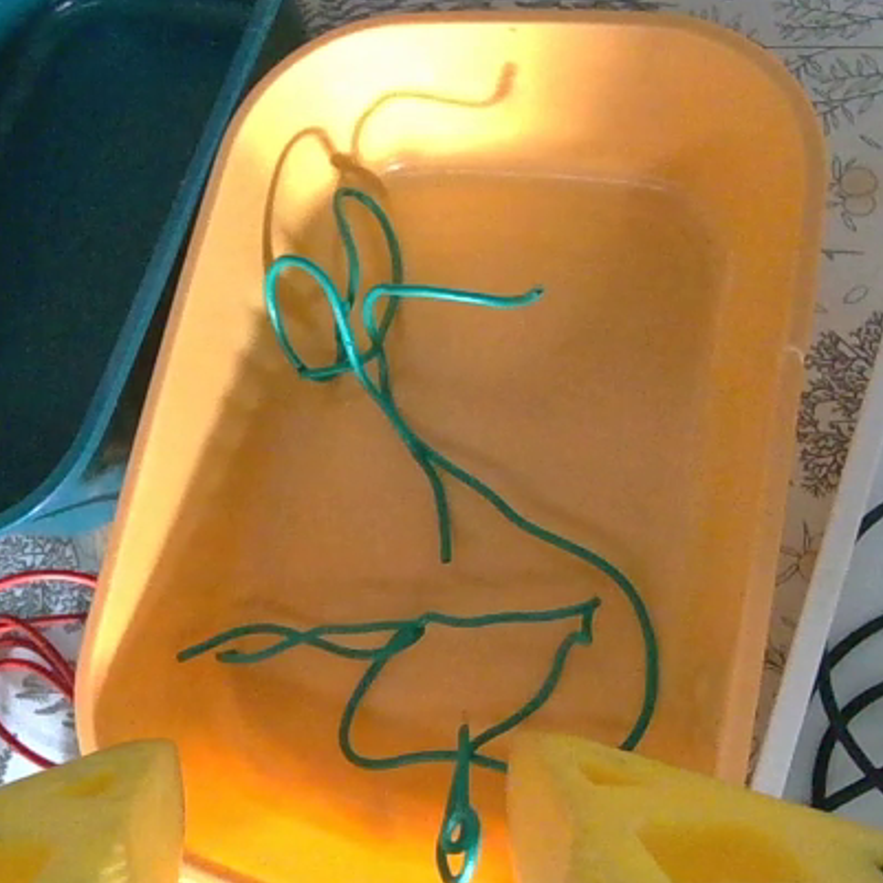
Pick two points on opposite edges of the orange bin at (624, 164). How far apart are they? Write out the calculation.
Real size ≈ 16.2 cm
Edge pixels: (139, 433), (777, 529)
Size in pixels = √((777 − 139)² + (529 − 433)²) = 645 px
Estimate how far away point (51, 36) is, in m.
0.371
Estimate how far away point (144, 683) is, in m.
0.247
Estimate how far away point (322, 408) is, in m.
0.296
